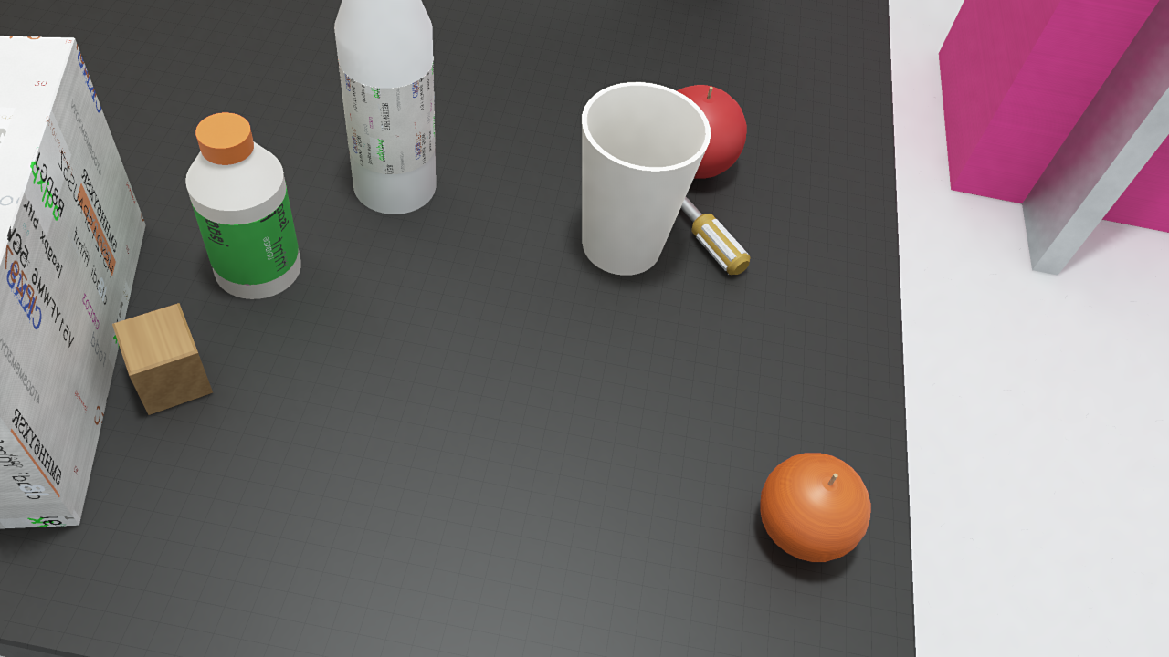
Operator: Can you tell if the block near x=162, y=359 is more than 20 centimetres away from the camera?
Robot: yes
Operator: Give me the range from the camera to point x=381, y=260. Report lengths in cm.
Robot: 66.9
Operator: In terms of distance to the camera, which is greater: the bottle near x=242, y=210 or the screwdriver near x=717, y=240?
Robot: screwdriver
